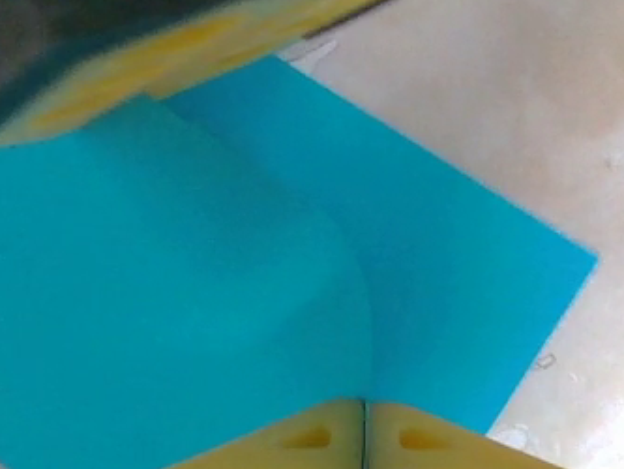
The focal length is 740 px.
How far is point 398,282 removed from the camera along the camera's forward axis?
0.452 ft

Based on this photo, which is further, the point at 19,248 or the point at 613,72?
the point at 19,248

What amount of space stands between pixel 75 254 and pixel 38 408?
3.2cm

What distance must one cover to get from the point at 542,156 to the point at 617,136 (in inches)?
0.54

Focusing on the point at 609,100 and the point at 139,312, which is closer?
the point at 609,100

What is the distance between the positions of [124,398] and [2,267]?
1.44 inches

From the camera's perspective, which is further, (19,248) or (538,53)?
(19,248)

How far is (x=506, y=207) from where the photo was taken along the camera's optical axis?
0.132 metres

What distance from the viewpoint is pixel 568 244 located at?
0.426ft

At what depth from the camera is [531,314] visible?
13.2cm

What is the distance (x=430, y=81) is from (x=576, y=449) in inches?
2.80

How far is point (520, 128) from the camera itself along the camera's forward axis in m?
0.131

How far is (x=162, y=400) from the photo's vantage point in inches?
5.84

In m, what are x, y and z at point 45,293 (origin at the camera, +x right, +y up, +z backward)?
(-0.053, -0.011, -0.152)

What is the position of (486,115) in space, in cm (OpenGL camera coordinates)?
(3.2, 2.2, -13.2)

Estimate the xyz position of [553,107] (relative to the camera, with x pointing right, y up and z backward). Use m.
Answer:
(0.044, 0.023, -0.129)

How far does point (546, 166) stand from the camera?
0.427 feet

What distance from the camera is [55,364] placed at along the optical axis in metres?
0.152

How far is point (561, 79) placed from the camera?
0.422 feet
